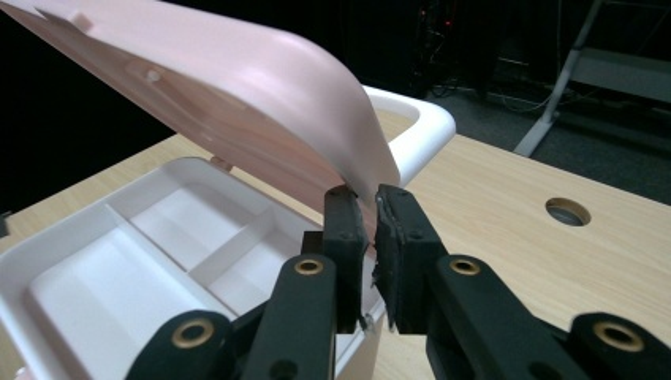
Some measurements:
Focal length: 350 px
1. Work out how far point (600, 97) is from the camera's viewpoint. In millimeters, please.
1804
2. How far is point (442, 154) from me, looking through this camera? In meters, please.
0.510
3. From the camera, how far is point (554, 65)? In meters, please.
1.922
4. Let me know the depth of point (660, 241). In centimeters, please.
37.9
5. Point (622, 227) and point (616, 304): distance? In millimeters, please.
119
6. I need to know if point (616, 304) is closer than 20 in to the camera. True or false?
True.
